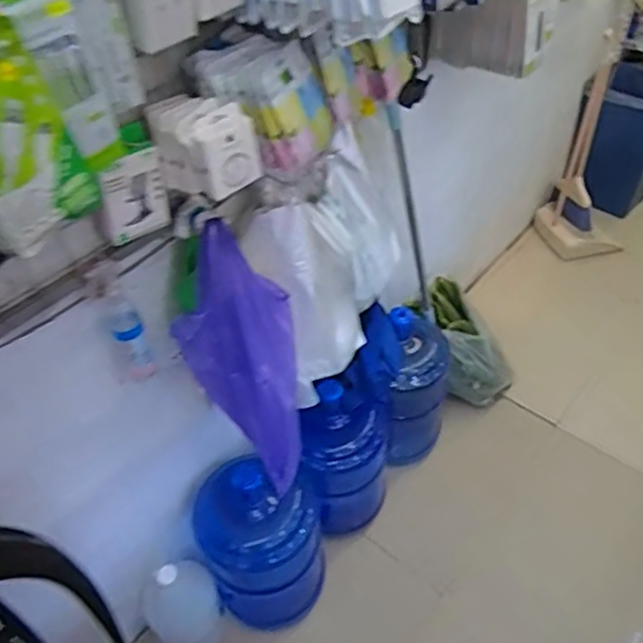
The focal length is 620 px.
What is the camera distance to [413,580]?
149.7 centimetres

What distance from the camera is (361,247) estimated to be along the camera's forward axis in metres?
1.045

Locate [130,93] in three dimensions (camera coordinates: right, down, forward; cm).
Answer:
(-22.2, -26.6, 70.9)

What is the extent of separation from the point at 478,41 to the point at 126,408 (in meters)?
0.911

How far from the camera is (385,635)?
53.64 inches

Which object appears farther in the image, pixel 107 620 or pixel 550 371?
pixel 550 371

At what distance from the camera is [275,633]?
139.8 centimetres

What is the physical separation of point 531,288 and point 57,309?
5.506 feet

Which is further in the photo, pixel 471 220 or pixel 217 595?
pixel 471 220

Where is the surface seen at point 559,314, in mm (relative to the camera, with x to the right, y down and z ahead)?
(790, -25, 2045)

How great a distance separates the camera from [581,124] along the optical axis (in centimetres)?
202.7

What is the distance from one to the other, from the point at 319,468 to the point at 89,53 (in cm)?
97.7

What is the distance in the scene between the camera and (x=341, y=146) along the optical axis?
3.535ft

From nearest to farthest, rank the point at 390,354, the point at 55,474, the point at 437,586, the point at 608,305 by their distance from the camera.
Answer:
the point at 55,474 → the point at 390,354 → the point at 437,586 → the point at 608,305

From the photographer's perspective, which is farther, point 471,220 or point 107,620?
point 471,220

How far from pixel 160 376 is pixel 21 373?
0.770ft

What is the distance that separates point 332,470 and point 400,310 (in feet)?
1.285

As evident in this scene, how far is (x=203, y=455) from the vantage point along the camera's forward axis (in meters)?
1.280

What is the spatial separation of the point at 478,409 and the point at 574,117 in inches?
40.14

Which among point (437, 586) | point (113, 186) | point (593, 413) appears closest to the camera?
point (113, 186)

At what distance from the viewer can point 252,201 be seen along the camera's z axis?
1.005 m

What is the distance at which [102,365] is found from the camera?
1.008 meters

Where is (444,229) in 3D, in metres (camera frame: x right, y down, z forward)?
(0.352, -0.264, 1.752)
